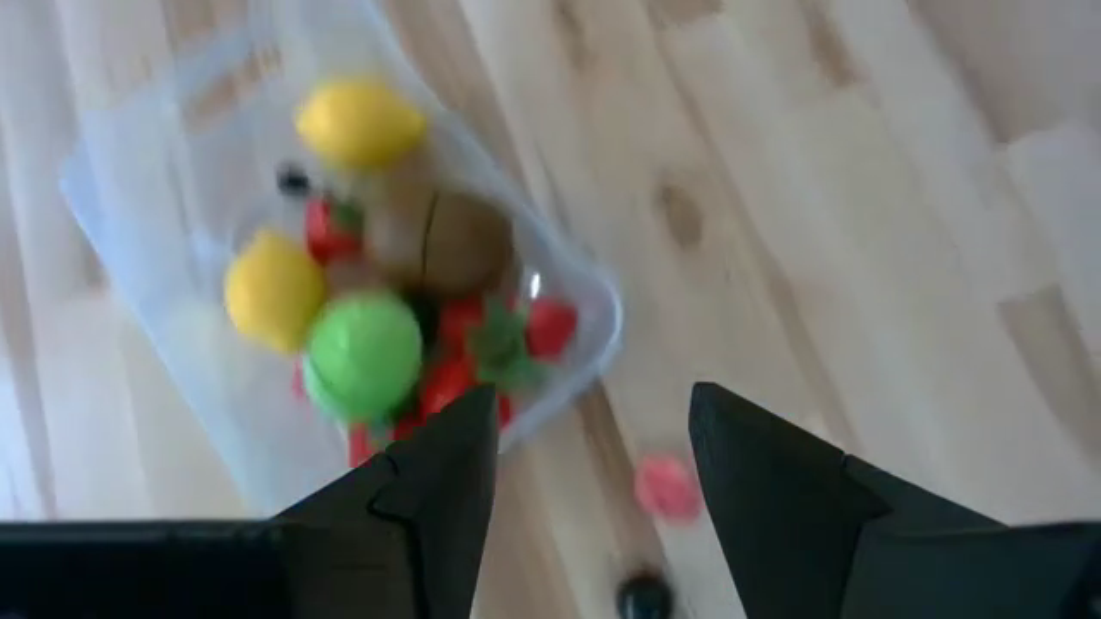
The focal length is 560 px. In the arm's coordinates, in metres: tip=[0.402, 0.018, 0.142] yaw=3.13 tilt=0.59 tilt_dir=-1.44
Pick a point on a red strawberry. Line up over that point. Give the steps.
Red strawberry: pixel (553, 315)
Going straight down, the gripper lands at: (610, 433)
Gap right in the picture ≈ -0.023 m
Gap up in the picture ≈ 0.049 m
Picture right, in the arm's axes = (cos(yaw), sin(yaw)) = (cos(3.13), sin(3.13)) = (-1.000, 0.012)
Picture up, in the arm's axes = (-sin(yaw), cos(yaw)) = (-0.012, -1.000)
Move = gap right × picture right + gap up × picture up = -0.023 × (-1.000, 0.012) + 0.049 × (-0.012, -1.000) = (0.022, -0.049) m
Target = tip + move = (0.402, 0.018) + (0.022, -0.049) = (0.424, -0.031) m
Length of the move = √(0.022² + (-0.049)²) = 0.054 m
Already lined up (within 0.02 m)? 0.054 ≥ 0.02, so no
